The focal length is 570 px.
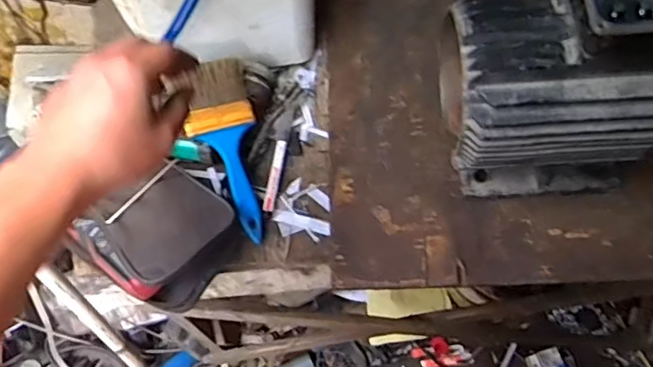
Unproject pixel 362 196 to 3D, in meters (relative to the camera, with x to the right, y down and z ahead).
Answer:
(0.038, 0.013, 0.598)

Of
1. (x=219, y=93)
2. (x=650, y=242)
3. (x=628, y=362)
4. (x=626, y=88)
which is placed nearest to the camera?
(x=626, y=88)

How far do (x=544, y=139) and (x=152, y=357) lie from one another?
3.127 feet

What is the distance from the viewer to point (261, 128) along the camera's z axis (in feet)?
2.059

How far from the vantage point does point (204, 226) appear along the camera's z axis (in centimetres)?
54.5

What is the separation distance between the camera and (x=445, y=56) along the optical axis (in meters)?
0.590

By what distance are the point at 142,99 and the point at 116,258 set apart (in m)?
0.239

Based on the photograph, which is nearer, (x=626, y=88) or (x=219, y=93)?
(x=626, y=88)

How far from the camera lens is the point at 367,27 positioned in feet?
2.155

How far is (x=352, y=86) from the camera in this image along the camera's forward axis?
64.7cm

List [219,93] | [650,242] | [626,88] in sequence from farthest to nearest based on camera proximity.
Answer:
[219,93]
[650,242]
[626,88]

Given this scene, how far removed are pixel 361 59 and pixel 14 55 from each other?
2.517 ft

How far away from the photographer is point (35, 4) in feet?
3.255

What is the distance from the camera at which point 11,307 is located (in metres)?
0.299

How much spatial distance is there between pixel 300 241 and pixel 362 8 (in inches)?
11.18

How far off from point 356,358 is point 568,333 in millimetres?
402

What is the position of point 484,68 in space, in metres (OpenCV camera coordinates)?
(0.133, -0.097, 0.480)

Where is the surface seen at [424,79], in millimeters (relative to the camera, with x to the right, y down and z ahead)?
(109, -116, 635)

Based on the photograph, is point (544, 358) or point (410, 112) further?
point (544, 358)

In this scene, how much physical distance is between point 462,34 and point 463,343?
751mm

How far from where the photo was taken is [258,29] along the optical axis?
0.600 m

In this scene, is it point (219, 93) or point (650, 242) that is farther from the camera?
point (219, 93)

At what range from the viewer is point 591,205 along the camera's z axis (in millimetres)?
551
